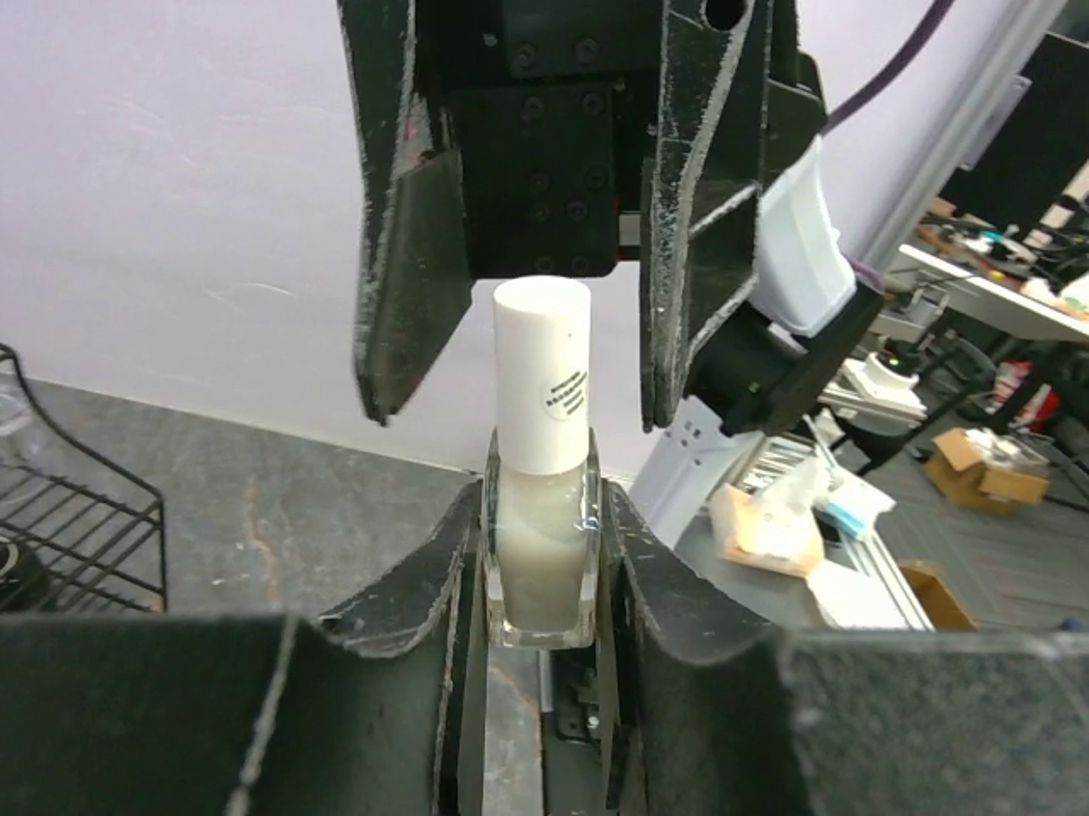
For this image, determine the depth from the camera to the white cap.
approx. 3.8 in

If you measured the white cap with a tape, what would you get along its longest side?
approx. 1.2 in

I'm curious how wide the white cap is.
approx. 0.5 in

